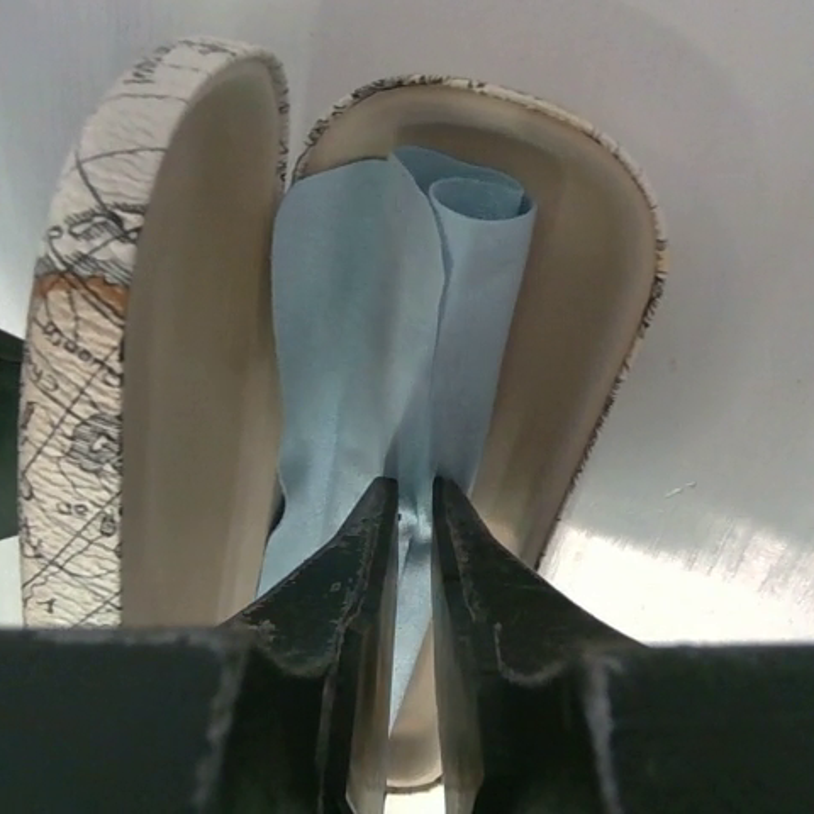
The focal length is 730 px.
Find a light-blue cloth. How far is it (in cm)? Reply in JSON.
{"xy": [402, 228], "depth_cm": 12.0}
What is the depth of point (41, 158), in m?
0.176
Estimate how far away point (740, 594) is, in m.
0.139
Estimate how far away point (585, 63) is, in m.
0.117
